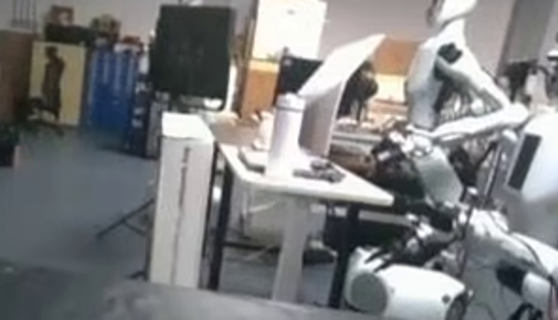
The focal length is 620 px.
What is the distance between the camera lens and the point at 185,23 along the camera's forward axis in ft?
7.580

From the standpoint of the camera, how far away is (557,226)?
6.288ft

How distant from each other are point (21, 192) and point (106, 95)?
3.003 m

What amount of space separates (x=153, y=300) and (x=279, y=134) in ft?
2.859

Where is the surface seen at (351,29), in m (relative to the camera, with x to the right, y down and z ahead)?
(0.757, -1.443, 7.493)

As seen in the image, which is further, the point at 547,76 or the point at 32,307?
the point at 547,76

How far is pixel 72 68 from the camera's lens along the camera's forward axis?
6871 mm

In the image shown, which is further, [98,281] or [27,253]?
[27,253]

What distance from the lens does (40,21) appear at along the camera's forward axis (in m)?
6.738

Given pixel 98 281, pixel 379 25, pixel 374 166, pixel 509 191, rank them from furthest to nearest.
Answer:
pixel 379 25 > pixel 374 166 > pixel 509 191 > pixel 98 281

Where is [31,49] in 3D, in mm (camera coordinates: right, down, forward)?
(-2766, -1251, 6735)

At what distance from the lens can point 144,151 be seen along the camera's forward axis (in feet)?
22.038

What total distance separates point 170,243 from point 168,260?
0.040m

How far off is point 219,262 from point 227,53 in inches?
32.21

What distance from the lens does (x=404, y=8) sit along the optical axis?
298.39 inches

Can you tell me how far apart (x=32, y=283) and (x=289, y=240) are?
3.375 feet

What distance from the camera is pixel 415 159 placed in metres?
2.874

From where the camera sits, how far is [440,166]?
2901 mm

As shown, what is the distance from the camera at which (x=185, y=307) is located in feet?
2.089

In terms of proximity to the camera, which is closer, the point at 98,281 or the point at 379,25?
the point at 98,281

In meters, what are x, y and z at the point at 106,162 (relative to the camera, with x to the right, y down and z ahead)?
(-1.631, 0.017, 5.731)

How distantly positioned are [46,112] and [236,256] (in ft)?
13.996

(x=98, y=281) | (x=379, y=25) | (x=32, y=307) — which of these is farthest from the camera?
(x=379, y=25)
